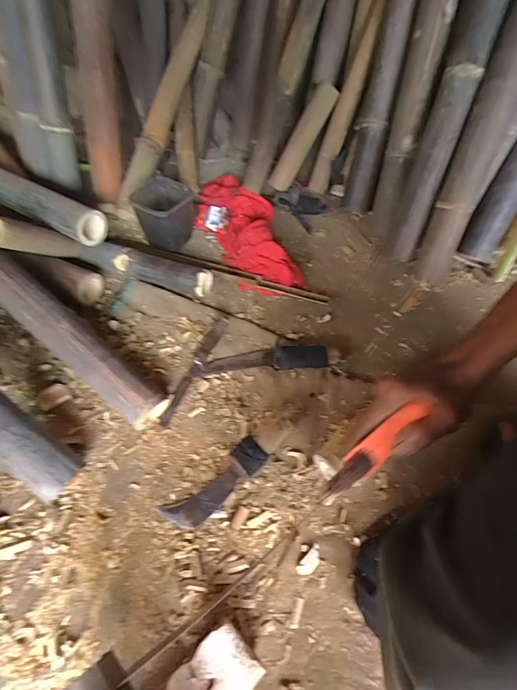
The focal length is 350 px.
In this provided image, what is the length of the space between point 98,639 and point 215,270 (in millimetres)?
634

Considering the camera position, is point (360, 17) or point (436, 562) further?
point (360, 17)

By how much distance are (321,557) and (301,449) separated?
0.518ft

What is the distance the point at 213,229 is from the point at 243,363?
1.261 ft

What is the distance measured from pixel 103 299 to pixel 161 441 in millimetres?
350

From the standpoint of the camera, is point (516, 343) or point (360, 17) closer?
point (516, 343)

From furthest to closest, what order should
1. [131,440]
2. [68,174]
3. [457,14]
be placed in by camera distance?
[68,174], [457,14], [131,440]

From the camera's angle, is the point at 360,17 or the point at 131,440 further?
the point at 360,17

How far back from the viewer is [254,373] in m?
0.66

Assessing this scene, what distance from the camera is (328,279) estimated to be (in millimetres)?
815

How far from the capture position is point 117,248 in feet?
2.45

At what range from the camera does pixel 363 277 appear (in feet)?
2.73

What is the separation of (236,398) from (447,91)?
732mm

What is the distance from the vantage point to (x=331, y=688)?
0.43m

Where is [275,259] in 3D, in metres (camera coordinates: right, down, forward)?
(0.038, -0.193, 0.793)

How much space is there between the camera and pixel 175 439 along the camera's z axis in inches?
23.30

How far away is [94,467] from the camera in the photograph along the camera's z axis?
0.56 metres

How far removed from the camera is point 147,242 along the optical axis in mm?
835

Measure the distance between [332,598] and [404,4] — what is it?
113.4cm

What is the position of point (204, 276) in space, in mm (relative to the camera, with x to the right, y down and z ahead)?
(-110, -142, 718)

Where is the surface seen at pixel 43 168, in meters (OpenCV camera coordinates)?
(-0.516, -0.422, 0.834)

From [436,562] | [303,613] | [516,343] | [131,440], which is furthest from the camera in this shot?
[131,440]

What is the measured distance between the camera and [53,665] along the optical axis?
0.42m
